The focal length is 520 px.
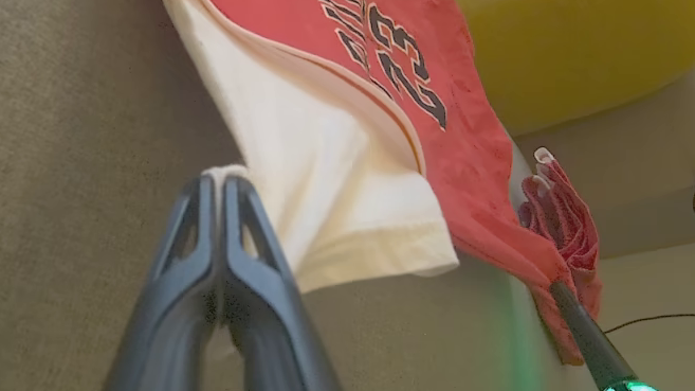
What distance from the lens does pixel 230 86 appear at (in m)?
0.167

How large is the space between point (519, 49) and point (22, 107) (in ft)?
2.760

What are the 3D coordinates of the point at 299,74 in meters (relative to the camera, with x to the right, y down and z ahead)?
(-0.018, -0.047, 0.199)

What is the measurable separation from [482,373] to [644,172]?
67.3 cm

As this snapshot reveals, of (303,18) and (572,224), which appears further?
(572,224)

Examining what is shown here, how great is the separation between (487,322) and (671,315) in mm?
783

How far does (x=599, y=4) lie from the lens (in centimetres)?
81.0

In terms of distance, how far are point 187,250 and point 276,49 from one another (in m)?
0.124

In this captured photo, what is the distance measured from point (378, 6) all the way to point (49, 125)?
261 mm

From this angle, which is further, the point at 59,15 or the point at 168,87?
the point at 168,87

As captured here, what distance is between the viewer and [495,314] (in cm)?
45.2

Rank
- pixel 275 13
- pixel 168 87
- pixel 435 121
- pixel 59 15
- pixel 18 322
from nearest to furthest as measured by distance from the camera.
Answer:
pixel 18 322, pixel 59 15, pixel 168 87, pixel 275 13, pixel 435 121

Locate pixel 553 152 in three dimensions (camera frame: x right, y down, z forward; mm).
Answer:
(358, -81, 1030)

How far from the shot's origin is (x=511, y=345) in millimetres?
473

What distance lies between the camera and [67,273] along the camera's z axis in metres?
0.146

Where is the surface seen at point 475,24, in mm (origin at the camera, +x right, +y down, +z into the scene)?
(193, -263, 843)

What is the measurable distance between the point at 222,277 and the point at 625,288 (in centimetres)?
117.3

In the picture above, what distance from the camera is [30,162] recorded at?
138 millimetres

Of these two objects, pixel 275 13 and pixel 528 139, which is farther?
pixel 528 139

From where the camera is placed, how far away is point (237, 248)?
3.29 inches

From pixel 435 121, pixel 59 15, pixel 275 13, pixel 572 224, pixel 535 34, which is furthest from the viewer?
pixel 535 34

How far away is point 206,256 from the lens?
0.265 ft

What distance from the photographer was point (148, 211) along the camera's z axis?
0.571 ft
